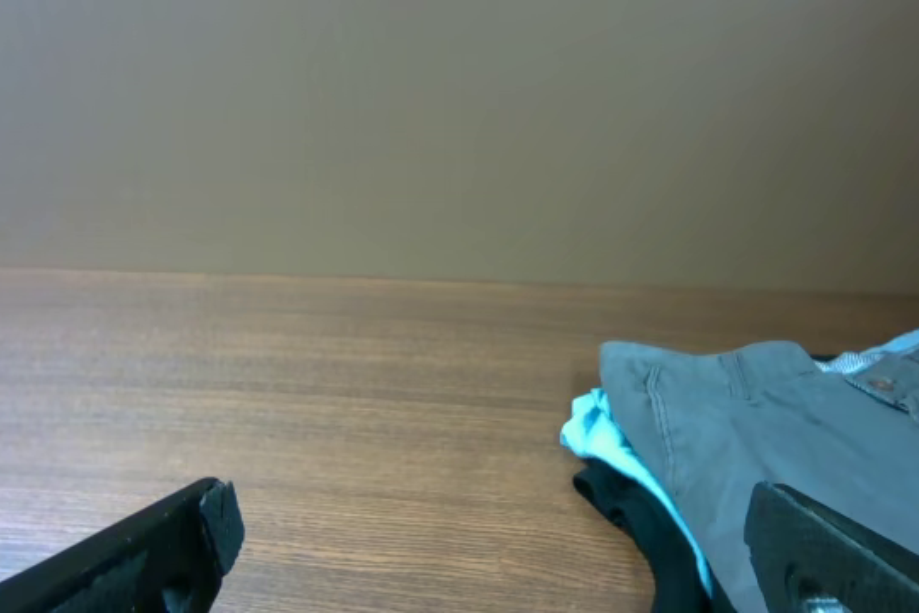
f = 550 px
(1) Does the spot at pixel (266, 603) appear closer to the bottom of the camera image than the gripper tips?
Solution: Yes.
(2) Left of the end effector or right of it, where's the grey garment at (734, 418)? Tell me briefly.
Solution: For the grey garment at (734, 418), it's right.
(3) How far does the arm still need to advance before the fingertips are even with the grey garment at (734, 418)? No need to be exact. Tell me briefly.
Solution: 21 cm.
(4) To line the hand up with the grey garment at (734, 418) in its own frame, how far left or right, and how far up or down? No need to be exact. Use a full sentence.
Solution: It's 15 cm to the right and 14 cm down in the gripper's frame.
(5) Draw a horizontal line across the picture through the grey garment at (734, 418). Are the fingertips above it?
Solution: No.
